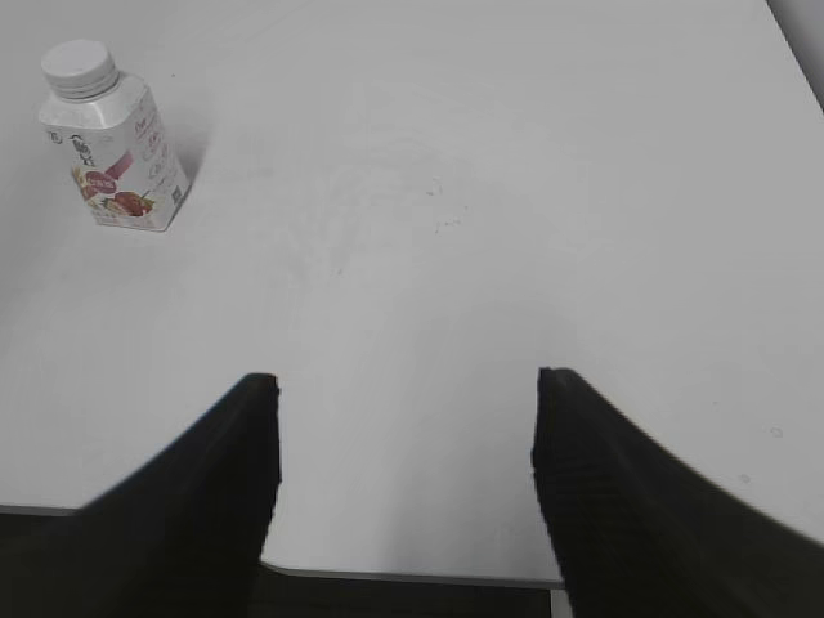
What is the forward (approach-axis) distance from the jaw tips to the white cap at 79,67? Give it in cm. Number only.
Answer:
29.8
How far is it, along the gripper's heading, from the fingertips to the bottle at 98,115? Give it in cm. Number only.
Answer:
29.9
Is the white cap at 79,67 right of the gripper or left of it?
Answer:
left
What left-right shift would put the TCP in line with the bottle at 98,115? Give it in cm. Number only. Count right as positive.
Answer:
-18.2
